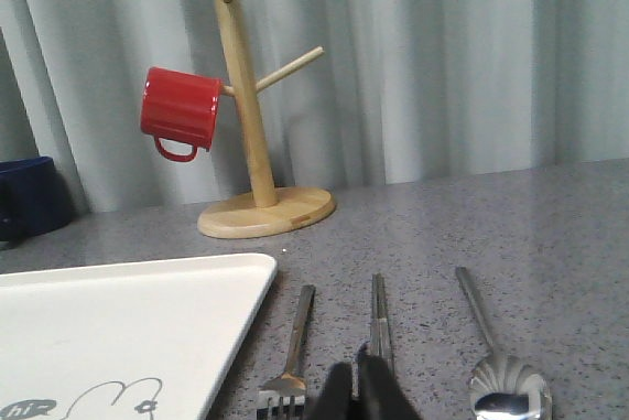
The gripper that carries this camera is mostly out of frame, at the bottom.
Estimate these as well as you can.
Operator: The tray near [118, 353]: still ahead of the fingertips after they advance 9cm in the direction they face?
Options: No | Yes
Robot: Yes
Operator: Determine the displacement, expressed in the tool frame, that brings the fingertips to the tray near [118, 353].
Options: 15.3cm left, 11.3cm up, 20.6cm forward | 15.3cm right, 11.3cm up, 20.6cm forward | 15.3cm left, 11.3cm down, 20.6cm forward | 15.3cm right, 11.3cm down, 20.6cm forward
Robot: 15.3cm left, 11.3cm down, 20.6cm forward
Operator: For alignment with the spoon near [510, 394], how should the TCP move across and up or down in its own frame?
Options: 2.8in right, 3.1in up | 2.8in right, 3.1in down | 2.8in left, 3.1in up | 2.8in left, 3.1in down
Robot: 2.8in right, 3.1in down
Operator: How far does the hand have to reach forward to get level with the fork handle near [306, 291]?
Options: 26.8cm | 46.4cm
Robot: 26.8cm
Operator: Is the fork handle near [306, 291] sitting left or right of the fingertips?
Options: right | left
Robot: left
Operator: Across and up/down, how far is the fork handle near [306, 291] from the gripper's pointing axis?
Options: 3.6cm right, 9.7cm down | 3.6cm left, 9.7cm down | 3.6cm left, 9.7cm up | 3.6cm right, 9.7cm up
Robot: 3.6cm left, 9.7cm down
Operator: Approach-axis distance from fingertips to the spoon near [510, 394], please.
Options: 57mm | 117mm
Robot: 117mm
